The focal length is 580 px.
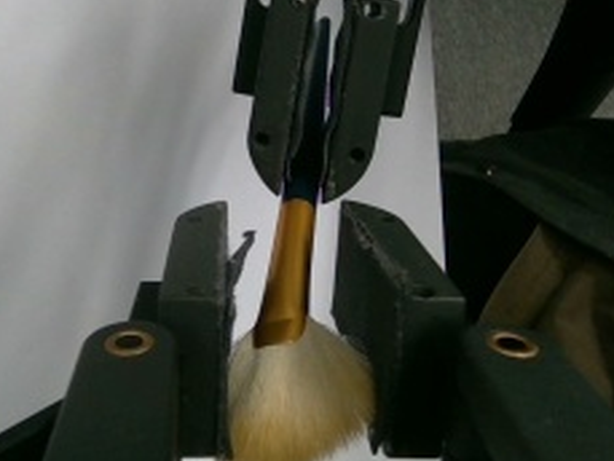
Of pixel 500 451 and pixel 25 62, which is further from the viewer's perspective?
pixel 25 62

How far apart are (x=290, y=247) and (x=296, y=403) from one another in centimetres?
2.7

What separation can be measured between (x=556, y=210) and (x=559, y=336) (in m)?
0.085

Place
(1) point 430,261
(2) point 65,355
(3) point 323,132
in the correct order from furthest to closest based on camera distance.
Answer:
(2) point 65,355, (3) point 323,132, (1) point 430,261

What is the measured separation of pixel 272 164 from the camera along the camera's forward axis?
112 millimetres

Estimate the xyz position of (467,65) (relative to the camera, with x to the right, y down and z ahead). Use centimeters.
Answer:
(32.2, -33.6, 121.9)

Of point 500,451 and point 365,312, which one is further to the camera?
point 365,312

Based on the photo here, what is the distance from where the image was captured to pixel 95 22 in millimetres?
254

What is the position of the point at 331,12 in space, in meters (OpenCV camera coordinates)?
(0.011, -0.109, 0.290)

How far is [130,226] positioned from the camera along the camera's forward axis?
0.218m

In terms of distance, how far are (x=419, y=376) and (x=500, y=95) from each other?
1212 millimetres

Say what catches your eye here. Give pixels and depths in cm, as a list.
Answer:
- brush (282, 296): 8.7 cm

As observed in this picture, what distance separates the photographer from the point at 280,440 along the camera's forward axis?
0.286ft

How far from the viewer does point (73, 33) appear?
0.249 m

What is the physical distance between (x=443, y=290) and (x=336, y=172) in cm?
4.1

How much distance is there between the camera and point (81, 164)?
22.3 centimetres

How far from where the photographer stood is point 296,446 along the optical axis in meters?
0.087

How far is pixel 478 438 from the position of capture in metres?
0.073
